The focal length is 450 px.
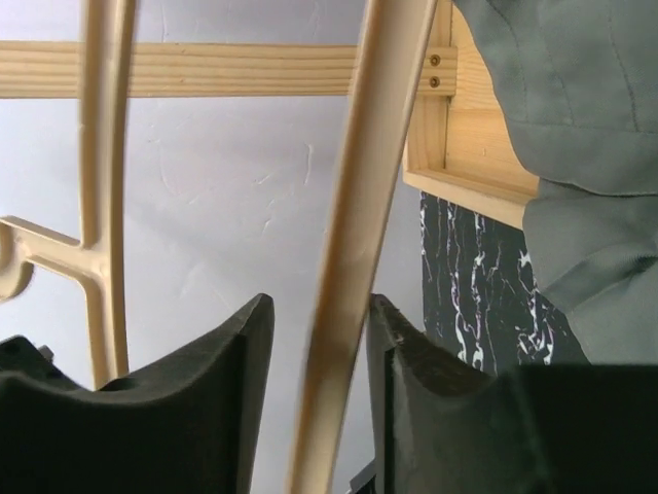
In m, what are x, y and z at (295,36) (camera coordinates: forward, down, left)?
(0.605, -0.285, 0.045)

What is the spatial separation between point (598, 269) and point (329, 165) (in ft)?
1.502

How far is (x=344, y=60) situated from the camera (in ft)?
1.417

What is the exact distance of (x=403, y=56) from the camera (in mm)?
110

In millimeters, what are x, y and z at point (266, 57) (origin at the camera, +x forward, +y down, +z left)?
(425, -180, 59)

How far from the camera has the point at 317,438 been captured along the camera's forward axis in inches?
5.49

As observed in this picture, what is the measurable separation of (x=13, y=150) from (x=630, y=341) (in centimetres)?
66.7

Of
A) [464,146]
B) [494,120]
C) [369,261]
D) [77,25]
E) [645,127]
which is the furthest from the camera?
[77,25]

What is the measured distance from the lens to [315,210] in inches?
24.93

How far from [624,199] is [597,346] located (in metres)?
0.077

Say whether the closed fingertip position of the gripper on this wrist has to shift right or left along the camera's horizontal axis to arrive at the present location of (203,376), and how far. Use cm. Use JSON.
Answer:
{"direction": "left", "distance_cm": 1.9}

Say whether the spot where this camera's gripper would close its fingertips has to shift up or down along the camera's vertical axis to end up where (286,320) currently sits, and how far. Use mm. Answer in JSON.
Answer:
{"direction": "down", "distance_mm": 87}

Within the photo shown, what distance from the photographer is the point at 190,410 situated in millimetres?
66

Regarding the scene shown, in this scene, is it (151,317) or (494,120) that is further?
(151,317)

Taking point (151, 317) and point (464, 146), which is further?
point (151, 317)

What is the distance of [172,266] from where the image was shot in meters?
0.613

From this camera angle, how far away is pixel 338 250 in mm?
125

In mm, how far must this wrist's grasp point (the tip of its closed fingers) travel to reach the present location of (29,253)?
126

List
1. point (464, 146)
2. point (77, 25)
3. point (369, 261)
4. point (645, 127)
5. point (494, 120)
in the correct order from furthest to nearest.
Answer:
1. point (77, 25)
2. point (464, 146)
3. point (494, 120)
4. point (645, 127)
5. point (369, 261)

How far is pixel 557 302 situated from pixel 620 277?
51 mm

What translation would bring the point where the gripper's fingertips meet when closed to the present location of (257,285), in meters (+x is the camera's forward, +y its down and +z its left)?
(0.485, 0.035, 0.097)

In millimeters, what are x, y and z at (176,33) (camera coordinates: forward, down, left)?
(580, -275, 197)

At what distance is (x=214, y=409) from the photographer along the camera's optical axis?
0.259 feet

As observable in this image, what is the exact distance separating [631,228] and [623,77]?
0.216ft

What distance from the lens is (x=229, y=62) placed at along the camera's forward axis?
0.419 meters

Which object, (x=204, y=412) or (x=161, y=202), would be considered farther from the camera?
(x=161, y=202)

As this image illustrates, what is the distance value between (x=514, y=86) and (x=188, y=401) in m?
0.264
